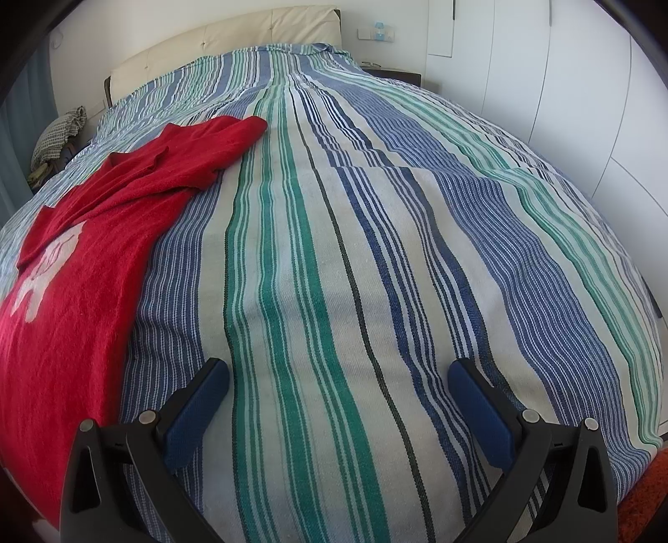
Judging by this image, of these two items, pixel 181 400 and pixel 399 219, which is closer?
pixel 181 400

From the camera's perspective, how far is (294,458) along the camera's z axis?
0.231 feet

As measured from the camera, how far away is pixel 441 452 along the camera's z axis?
0.068m

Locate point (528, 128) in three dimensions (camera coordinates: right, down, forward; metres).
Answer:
(0.812, -0.674, 0.703)

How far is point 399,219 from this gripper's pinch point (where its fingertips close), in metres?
0.081

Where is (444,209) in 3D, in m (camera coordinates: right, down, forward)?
(0.064, -0.047, 0.140)

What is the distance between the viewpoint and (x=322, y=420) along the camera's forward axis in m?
0.078

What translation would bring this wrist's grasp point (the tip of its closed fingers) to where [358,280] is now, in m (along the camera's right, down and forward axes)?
(0.008, -0.040, -0.020)

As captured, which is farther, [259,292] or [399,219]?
[399,219]

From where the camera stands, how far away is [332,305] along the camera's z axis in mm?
102

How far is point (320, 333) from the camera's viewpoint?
0.096m

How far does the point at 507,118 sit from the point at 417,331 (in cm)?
131.7

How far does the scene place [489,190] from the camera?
6.00 inches

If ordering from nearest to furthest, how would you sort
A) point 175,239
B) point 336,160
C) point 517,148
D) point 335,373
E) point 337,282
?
point 335,373 → point 337,282 → point 175,239 → point 336,160 → point 517,148

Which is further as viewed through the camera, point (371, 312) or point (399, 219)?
point (399, 219)

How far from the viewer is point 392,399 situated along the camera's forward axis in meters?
0.082

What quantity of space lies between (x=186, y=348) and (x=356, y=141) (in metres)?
0.211

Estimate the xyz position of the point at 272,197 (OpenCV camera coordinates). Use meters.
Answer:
(-0.041, -0.057, 0.153)

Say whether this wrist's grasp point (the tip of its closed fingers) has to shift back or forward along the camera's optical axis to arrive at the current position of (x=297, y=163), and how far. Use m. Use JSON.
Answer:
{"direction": "forward", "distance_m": 0.055}

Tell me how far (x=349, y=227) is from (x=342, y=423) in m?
0.093

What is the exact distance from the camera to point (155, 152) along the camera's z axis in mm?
233

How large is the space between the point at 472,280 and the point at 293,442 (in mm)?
102

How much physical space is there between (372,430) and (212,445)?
0.191 ft

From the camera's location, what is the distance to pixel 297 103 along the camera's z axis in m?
0.308

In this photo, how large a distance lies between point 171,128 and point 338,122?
0.257 metres

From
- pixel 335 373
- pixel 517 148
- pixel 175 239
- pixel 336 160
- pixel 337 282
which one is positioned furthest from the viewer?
pixel 517 148

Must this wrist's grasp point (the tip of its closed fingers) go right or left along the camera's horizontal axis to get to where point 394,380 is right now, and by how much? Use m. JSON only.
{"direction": "right", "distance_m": 0.019}
